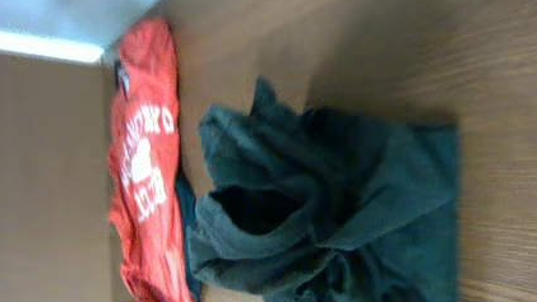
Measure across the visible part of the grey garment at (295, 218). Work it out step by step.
Physical size ≈ 19.3 cm
Edges: (196, 209), (456, 235)
Size in the image = √((456 - 196)² + (235 - 209)²) = 261 px
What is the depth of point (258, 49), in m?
0.480
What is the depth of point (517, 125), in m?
0.263
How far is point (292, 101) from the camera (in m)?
0.435
